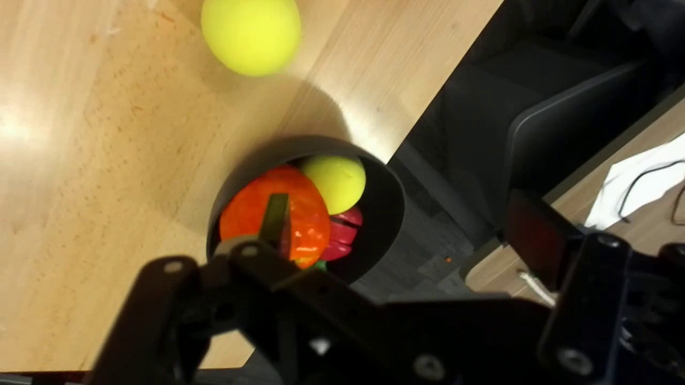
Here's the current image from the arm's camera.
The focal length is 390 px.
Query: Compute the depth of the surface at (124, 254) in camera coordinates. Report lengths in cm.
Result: About 34.4 cm from the camera.
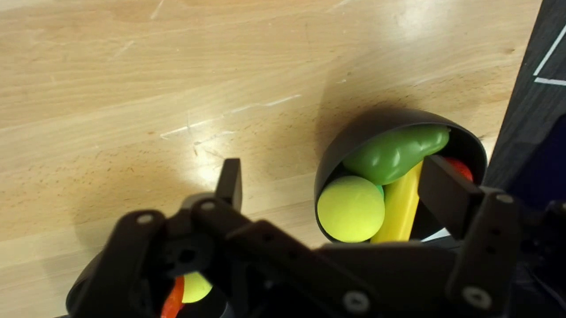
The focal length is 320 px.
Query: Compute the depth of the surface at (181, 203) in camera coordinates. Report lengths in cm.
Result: About 36.2 cm from the camera.
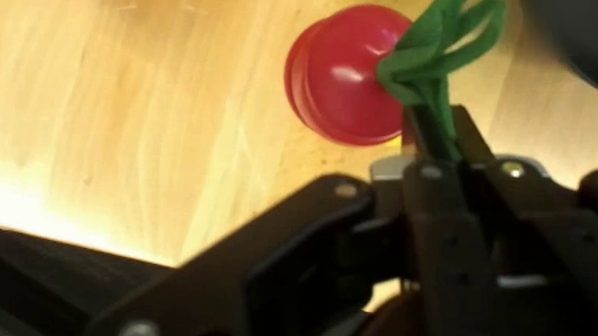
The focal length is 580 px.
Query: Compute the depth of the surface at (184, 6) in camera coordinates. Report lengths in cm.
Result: About 34.9 cm from the camera.
